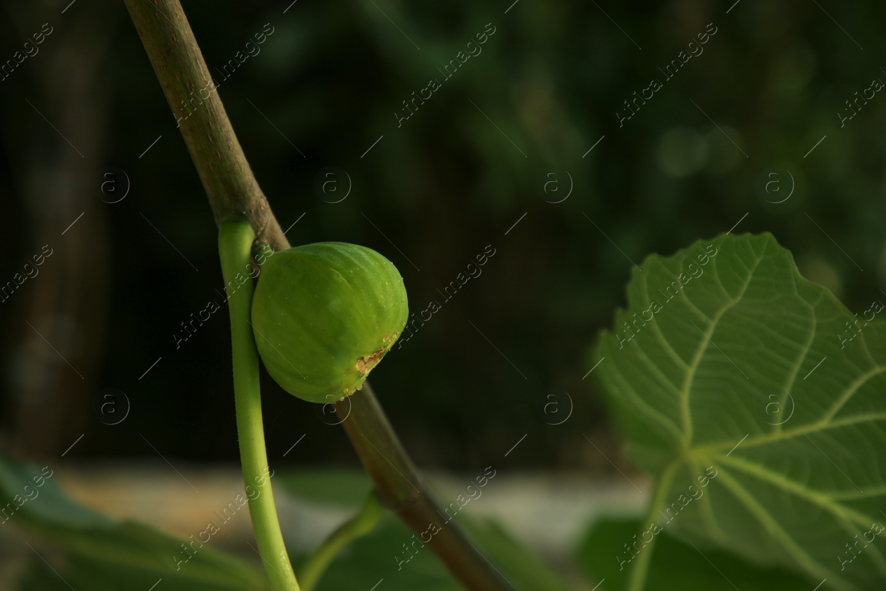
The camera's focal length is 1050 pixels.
Question: Answer this for the image: pixel (713, 301) closer to the camera than pixel (310, 356)?
Answer: nope

Question: Distance of the unripe green fig @ (326, 316) from camera < 10 cm?
Answer: nope

Question: I'd like the distance from the camera to pixel (322, 265). Report lengths in cm. Round it.
Answer: about 22 cm

Question: distance from camera to pixel (714, 321) (cm)? Round it.
Answer: about 27 cm

